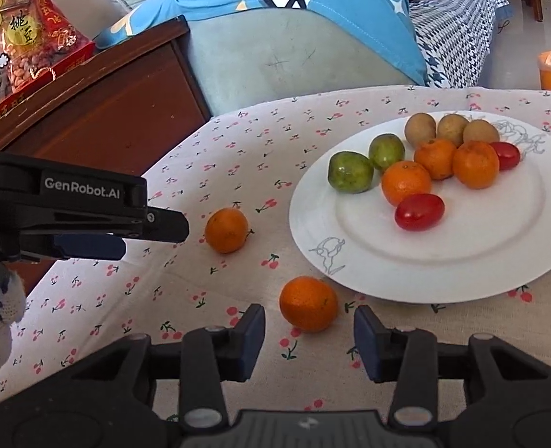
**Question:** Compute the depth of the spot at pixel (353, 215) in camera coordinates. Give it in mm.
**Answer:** The camera is 230mm from the spot at pixel (353, 215).

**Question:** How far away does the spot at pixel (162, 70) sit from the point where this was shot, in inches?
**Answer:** Close to 18.0in.

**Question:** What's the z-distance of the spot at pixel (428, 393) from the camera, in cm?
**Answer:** Maybe 6.0cm.

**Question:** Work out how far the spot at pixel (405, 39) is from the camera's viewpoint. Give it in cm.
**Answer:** The depth is 33.4cm.

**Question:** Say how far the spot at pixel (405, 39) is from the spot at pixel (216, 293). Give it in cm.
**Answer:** My estimate is 32.2cm.

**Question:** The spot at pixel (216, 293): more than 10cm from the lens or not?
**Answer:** yes

